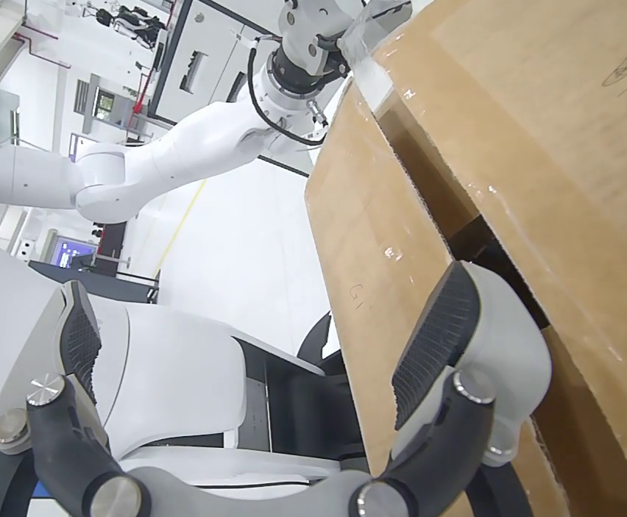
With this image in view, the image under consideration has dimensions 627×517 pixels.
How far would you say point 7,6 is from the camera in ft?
13.57

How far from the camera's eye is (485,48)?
21.6 cm

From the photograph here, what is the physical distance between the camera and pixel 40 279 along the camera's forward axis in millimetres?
377

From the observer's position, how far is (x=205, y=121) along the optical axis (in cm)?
46.9

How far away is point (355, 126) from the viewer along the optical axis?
1.034 ft

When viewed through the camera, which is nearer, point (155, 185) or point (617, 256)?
point (617, 256)

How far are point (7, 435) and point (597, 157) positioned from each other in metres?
0.22

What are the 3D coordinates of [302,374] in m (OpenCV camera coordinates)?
(-0.019, 0.200, 0.608)

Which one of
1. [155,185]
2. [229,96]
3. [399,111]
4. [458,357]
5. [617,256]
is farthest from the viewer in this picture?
[229,96]

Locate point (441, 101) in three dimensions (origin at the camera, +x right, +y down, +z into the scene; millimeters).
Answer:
(80, -95, 231)

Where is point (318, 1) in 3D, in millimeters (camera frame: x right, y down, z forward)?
(7, -244, 331)

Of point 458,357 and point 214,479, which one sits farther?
point 214,479

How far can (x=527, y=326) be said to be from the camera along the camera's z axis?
91 mm

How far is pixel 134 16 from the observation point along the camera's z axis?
14.073 feet

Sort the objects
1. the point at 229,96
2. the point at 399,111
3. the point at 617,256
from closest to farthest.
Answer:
the point at 617,256 → the point at 399,111 → the point at 229,96

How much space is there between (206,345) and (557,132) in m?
0.42

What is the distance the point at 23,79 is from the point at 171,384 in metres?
6.43

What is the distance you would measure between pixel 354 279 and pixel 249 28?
78.3 cm

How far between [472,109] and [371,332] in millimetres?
147

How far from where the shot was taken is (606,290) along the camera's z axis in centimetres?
14.8

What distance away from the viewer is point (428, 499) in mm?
68

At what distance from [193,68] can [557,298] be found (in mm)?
913

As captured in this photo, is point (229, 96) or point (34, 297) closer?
point (34, 297)
